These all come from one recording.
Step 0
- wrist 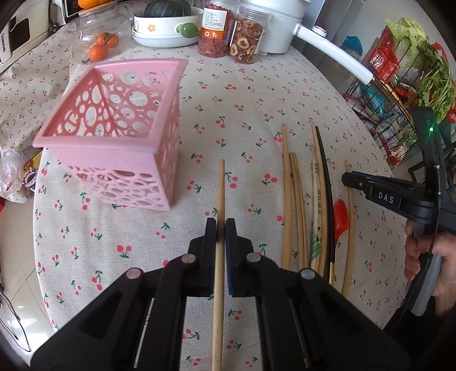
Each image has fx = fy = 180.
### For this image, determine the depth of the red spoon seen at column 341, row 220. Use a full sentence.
The range from the camera to the red spoon seen at column 341, row 220 is 17.5 cm.

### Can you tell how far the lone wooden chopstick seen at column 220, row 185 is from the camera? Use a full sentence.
The camera is separated from the lone wooden chopstick seen at column 220, row 185 by 14.1 cm.

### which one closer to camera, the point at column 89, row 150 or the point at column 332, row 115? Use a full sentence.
Weighing the point at column 89, row 150 against the point at column 332, row 115 for camera distance, the nearer is the point at column 89, row 150.

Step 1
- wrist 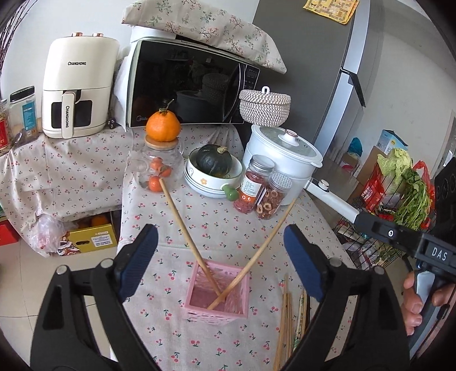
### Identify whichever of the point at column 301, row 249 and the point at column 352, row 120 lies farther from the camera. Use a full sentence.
In terms of distance to the camera, between the point at column 301, row 249 and the point at column 352, row 120 the larger belongs to the point at column 352, row 120.

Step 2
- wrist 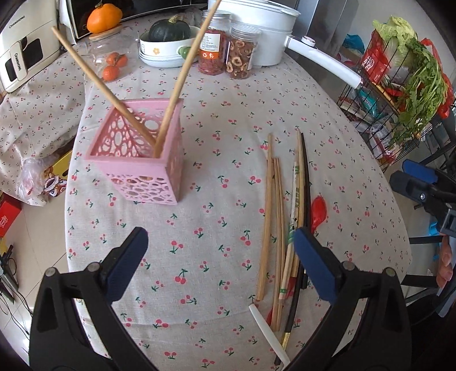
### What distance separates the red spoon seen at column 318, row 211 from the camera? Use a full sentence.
The camera is separated from the red spoon seen at column 318, row 211 by 22.3 cm.

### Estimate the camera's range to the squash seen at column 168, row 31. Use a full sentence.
In camera coordinates, the squash seen at column 168, row 31 has a depth of 25.4 cm.

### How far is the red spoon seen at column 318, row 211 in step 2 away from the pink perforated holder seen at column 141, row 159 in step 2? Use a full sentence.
The distance from the red spoon seen at column 318, row 211 in step 2 to the pink perforated holder seen at column 141, row 159 in step 2 is 22.5 cm.

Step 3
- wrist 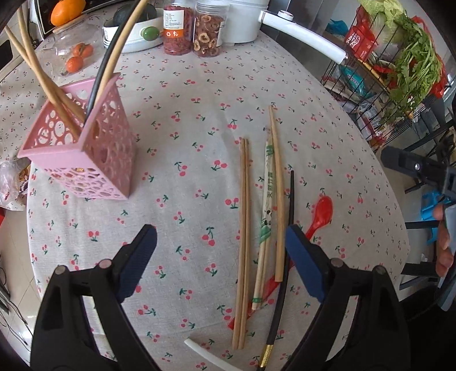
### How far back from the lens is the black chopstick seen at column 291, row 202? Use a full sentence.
The black chopstick seen at column 291, row 202 lies at roughly 18.9 cm from the camera.

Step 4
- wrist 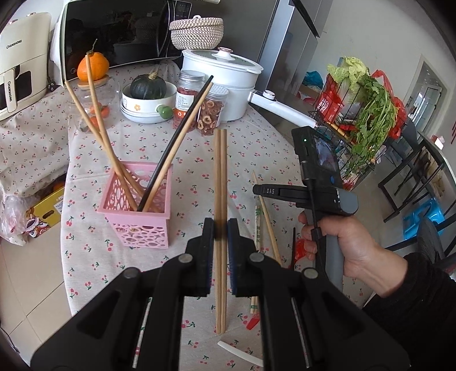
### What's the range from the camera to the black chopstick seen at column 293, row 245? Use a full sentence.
Seen from the camera, the black chopstick seen at column 293, row 245 lies at a depth of 28.6 cm.

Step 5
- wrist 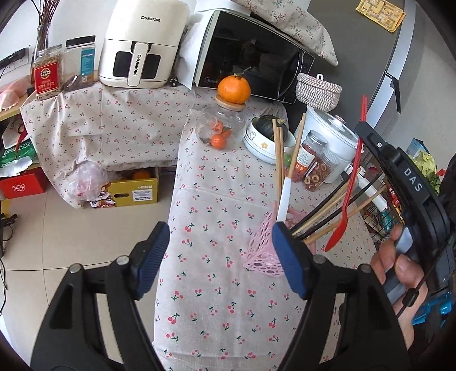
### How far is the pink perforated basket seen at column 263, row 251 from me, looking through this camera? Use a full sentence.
The camera is separated from the pink perforated basket seen at column 263, row 251 by 22.7 cm.

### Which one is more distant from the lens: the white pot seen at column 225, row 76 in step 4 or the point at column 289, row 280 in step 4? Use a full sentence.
Given the white pot seen at column 225, row 76 in step 4 and the point at column 289, row 280 in step 4, the farther one from the lens is the white pot seen at column 225, row 76 in step 4.

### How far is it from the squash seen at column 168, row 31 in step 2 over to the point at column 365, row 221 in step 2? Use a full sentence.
The distance from the squash seen at column 168, row 31 in step 2 to the point at column 365, row 221 in step 2 is 53.0 cm.

